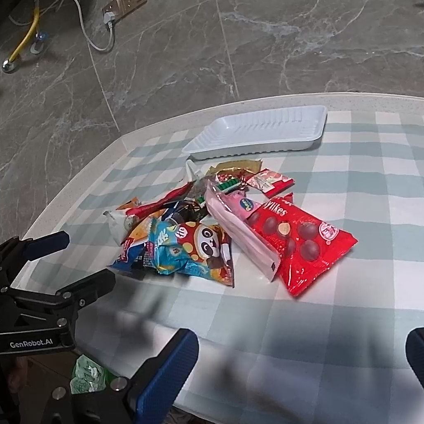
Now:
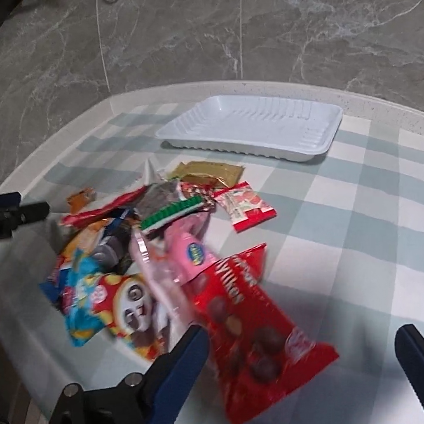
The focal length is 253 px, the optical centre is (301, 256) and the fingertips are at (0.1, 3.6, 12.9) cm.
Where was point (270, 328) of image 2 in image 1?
[308, 223]
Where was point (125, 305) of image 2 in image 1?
[201, 240]
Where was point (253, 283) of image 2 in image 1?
[291, 204]
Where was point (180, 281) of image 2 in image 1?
[240, 218]
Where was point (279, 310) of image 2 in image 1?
[311, 215]
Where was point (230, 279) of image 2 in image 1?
[276, 206]
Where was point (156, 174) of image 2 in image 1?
[195, 175]
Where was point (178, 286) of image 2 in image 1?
[240, 219]
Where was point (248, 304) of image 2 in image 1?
[290, 214]
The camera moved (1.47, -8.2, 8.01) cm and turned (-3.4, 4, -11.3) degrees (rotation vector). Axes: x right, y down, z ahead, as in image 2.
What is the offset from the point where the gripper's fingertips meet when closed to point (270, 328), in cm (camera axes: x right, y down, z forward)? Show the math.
In image 1: (308, 223)
Lens distortion: small
Corrected for the turn = (308, 223) rotated by (3.4, -4, 11.3) degrees = (298, 208)
Disparity in y = 208 - 328 = -120 px
Pixels from centre = 208 - 256 = -48 px
Depth = (focal length · move down - pixels from centre · move ahead) / disparity = (253 · (-8.2) - (-48) · 8.01) / (-120) = (-2074.6 - (-384.48)) / (-120) = -1690.12 / (-120) = 14.1 cm
Right of the camera ≈ -1.8 cm
Down from the camera ≈ 4.2 cm
From the fingertips = (right, down, depth) - fingertips = (-1.8, 4.2, 14.1) - (0.1, 3.6, 12.9) = (-1.9, 0.6, 1.2) cm
Between the fingers? maybe
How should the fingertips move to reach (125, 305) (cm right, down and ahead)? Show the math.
In image 1: (201, 240)
Lens distortion: too large to triangulate
Depth ≈ 13.7 cm
Right of the camera ≈ -11.9 cm
Down from the camera ≈ 3.3 cm
From the fingertips = (right, down, depth) - fingertips = (-11.9, 3.3, 13.7) - (0.1, 3.6, 12.9) = (-12.0, -0.3, 0.8) cm
Between the fingers? no
